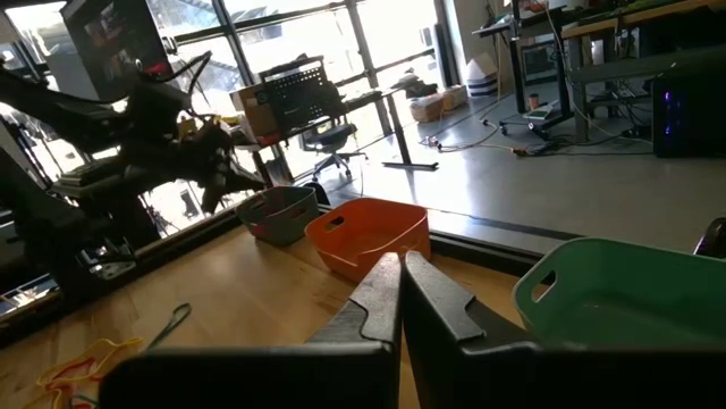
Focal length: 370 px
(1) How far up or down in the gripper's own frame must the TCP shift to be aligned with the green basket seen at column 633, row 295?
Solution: down: 10.4 cm
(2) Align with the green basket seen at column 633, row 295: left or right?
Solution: right
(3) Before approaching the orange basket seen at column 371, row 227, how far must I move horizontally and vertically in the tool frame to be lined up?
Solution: left: 1.0 cm, then down: 15.5 cm
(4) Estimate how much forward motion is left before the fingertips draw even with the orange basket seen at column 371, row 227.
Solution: 37.7 cm
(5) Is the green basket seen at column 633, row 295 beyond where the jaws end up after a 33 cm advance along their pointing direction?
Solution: no
